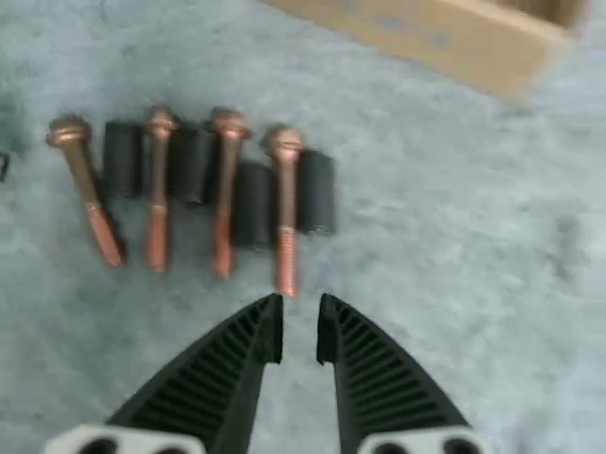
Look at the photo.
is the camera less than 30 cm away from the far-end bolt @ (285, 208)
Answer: Yep
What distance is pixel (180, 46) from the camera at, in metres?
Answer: Close to 0.219 m.
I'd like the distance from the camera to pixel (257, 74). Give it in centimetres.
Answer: Estimated at 21.4 cm.
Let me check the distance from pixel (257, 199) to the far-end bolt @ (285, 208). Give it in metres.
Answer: The distance is about 0.013 m.
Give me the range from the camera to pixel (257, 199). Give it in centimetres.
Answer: Approximately 19.1 cm.
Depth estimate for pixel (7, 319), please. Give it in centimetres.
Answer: That's 20.5 cm.
